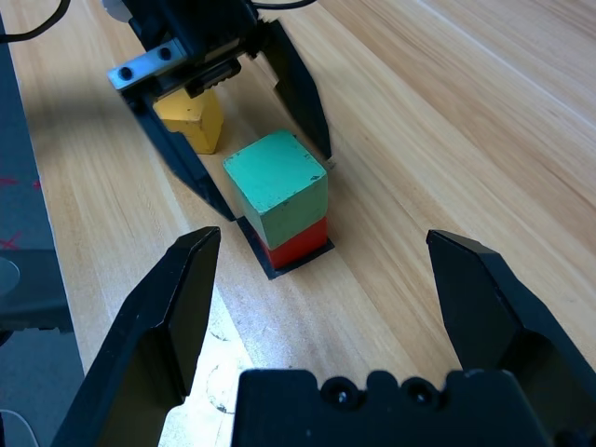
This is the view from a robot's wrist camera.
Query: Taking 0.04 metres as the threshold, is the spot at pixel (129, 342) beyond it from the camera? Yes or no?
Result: Yes.
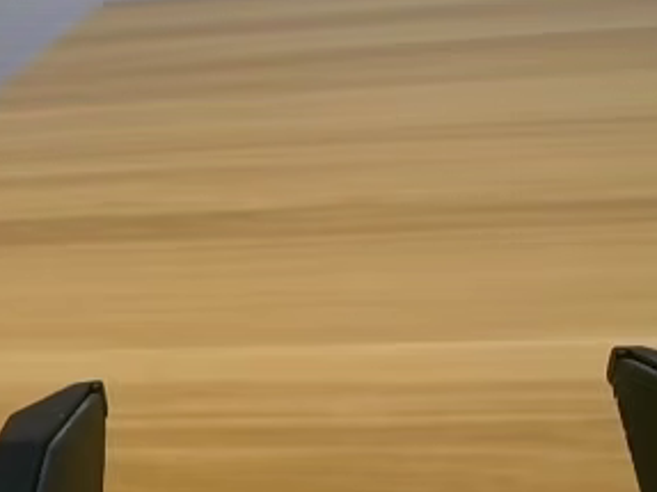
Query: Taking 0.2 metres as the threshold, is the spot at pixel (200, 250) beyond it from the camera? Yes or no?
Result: Yes.
